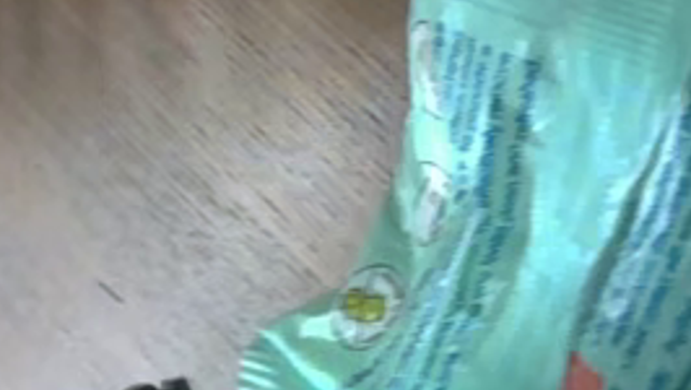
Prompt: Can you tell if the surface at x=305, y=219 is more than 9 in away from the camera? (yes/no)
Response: no

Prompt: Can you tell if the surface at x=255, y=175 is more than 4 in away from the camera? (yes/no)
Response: yes

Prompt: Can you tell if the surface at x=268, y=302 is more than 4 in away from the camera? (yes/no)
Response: yes

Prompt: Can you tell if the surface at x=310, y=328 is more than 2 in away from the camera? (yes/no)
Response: yes

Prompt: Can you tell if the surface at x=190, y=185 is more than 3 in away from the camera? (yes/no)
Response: yes

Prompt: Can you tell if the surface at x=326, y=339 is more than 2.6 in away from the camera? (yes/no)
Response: yes

